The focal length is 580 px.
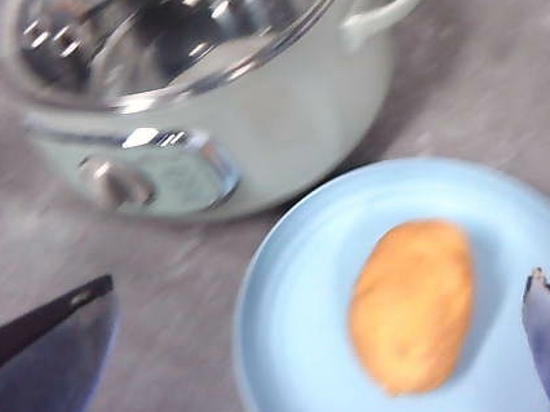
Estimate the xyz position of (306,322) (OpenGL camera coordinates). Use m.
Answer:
(0.019, -0.069, -0.349)

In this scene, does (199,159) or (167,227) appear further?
(167,227)

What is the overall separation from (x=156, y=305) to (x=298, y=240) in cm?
10.3

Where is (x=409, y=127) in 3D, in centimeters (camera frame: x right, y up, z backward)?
(9.6, 5.6, -40.5)

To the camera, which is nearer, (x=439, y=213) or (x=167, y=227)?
(x=439, y=213)

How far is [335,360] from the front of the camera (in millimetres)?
334

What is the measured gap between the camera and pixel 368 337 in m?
0.289

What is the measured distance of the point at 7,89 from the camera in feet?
1.078

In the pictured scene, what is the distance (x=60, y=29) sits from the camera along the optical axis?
408 millimetres

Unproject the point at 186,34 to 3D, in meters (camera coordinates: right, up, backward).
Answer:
(-0.070, 0.137, -0.465)

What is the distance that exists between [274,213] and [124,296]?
0.369ft

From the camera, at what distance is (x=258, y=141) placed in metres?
0.320

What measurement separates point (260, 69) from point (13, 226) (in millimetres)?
266

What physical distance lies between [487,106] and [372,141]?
3.30 inches

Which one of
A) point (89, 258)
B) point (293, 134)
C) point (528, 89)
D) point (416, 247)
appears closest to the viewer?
point (416, 247)

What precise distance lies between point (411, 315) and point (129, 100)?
0.570 feet

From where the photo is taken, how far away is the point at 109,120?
0.985ft

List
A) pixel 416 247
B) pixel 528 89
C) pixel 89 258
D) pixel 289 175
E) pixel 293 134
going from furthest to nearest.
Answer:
pixel 89 258, pixel 528 89, pixel 289 175, pixel 293 134, pixel 416 247

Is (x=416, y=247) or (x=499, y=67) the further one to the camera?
(x=499, y=67)

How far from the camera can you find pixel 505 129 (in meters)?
0.382

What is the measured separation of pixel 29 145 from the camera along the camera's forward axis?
0.498 m

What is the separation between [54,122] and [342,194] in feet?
0.561

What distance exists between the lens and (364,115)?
0.364 metres
